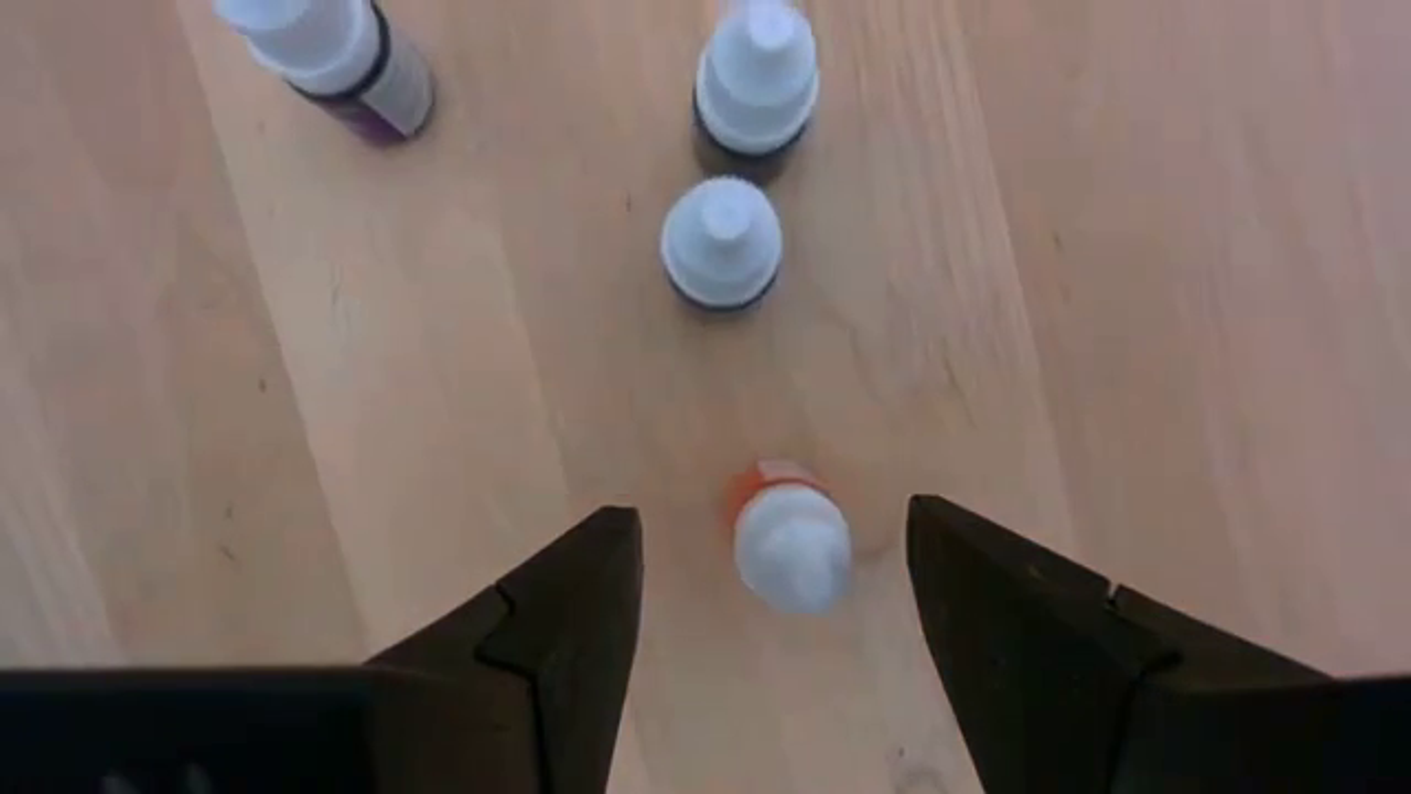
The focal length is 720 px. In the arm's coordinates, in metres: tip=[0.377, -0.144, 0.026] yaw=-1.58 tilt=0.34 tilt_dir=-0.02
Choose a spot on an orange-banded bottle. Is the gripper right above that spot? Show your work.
Orange-banded bottle: pixel (790, 541)
Where the gripper would land: (778, 521)
Offset right in the image: about 0.000 m
Offset up in the image: about 0.001 m
Image right, in the arm's axes = (cos(yaw), sin(yaw)) = (cos(-1.58), sin(-1.58)) = (-0.009, -1.000)
Image up, in the arm's axes = (-sin(yaw), cos(yaw)) = (1.000, -0.009)
Move = offset right * image right + offset up * image up = 0.000 * (-0.009, -1.000) + 0.001 * (1.000, -0.009) = (0.001, 0.000) m
Goal = tip + move = (0.377, -0.144) + (0.001, 0.000) = (0.378, -0.144) m
Length of the move = sqrt(0.001^2 + 0.000^2) = 0.001 m
Lined up (within 0.02 m)? 0.001 < 0.02, so yes
